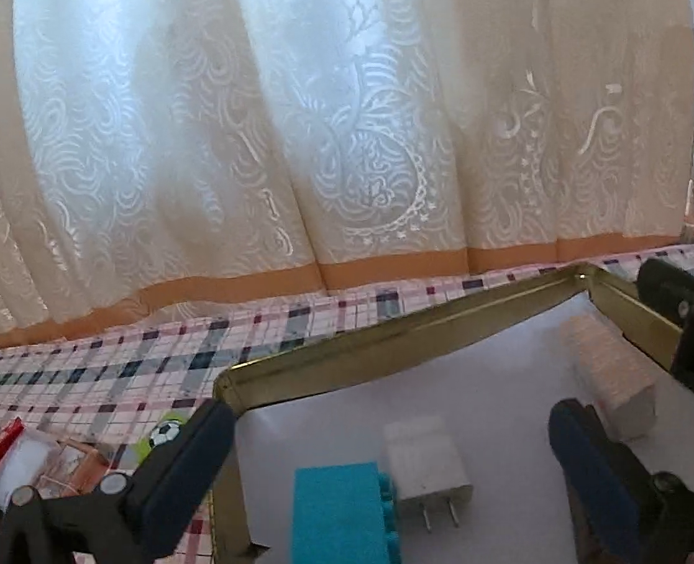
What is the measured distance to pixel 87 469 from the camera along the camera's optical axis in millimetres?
195

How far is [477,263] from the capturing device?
378mm

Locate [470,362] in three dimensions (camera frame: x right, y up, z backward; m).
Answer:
(0.085, -0.056, -0.249)

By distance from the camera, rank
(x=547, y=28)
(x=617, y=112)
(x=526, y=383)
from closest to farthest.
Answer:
(x=526, y=383) < (x=547, y=28) < (x=617, y=112)

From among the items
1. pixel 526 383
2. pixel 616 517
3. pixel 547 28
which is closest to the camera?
pixel 616 517

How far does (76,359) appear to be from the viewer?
35.5 centimetres

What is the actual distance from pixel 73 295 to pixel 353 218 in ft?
1.135

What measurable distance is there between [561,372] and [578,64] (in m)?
0.274

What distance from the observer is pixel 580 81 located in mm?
266

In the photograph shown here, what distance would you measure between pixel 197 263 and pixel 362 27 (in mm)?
278

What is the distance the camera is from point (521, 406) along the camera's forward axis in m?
0.206

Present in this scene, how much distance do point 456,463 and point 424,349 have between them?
0.330 ft

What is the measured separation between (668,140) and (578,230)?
6.35 inches

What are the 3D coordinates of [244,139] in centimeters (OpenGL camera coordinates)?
(-9.0, 12.2, -30.3)

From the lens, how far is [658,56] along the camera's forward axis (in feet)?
0.778

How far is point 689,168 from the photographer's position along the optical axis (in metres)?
0.300

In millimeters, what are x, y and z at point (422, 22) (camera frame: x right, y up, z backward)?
(55, 214, -254)

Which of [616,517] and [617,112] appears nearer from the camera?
[616,517]

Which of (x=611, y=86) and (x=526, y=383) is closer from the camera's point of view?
(x=526, y=383)

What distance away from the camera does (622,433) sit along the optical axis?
0.506 feet

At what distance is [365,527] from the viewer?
12.8cm

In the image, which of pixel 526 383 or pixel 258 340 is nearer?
pixel 526 383

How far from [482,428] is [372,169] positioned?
0.230 m
